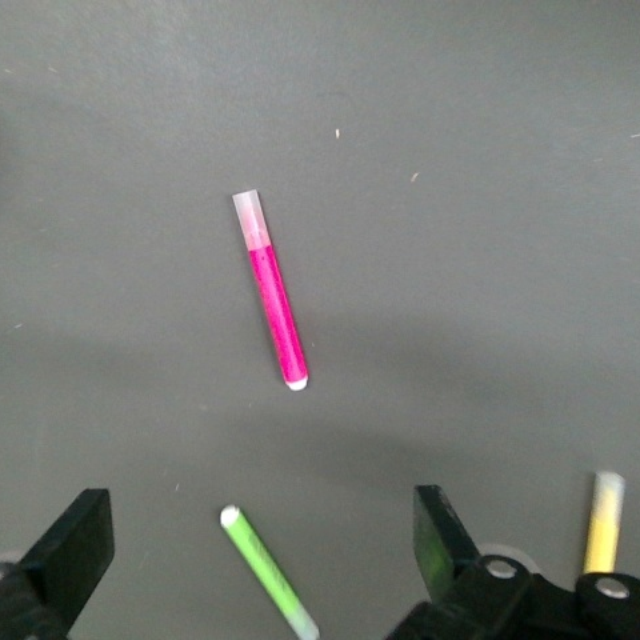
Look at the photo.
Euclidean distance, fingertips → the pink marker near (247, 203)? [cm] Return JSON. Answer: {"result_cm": 20.7}
